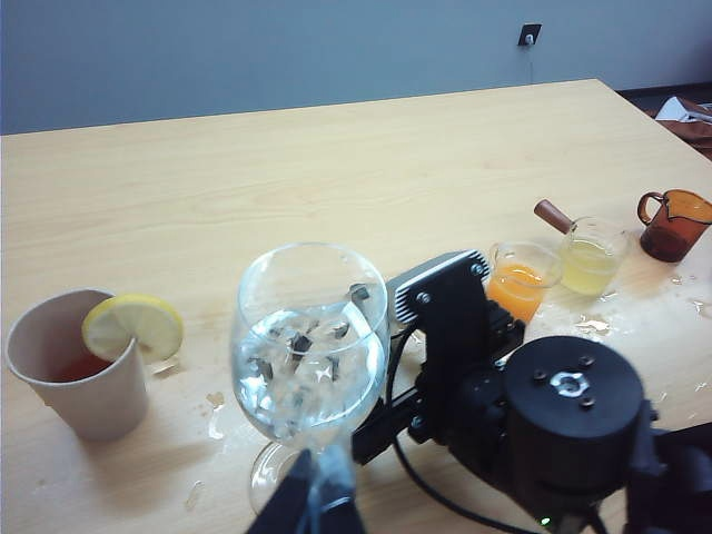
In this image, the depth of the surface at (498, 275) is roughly 47.0 centimeters.
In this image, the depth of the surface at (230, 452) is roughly 36.8 centimeters.
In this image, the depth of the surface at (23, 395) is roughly 38.3 centimeters.
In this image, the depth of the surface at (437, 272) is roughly 29.0 centimeters.
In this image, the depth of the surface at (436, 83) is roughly 210.7 centimeters.
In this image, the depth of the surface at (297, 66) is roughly 178.0 centimeters.
